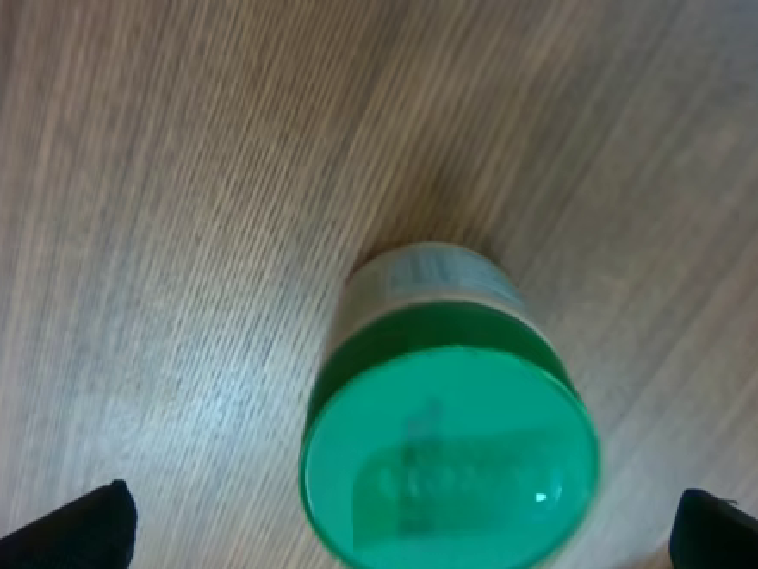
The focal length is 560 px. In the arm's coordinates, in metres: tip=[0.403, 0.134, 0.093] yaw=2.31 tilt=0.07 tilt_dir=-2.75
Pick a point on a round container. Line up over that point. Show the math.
Round container: pixel (452, 449)
Going straight down, the gripper lands at: (400, 432)
Offset right in the picture ≈ 0.011 m
Offset up in the picture ≈ -0.004 m
Picture right, in the arm's axes = (cos(yaw), sin(yaw)) = (cos(2.31), sin(2.31)) = (-0.674, 0.739)
Picture up, in the arm's axes = (-sin(yaw), cos(yaw)) = (-0.739, -0.674)
Move = offset right × picture right + offset up × picture up = 0.011 × (-0.674, 0.739) + (-0.004) × (-0.739, -0.674) = (-0.004, 0.011) m
Goal = tip + move = (0.403, 0.134) + (-0.004, 0.011) = (0.399, 0.145) m
Distance to move = √((-0.004)² + 0.011²) = 0.012 m
Lined up before the move (within 0.02 m)? 0.012 < 0.02, so yes
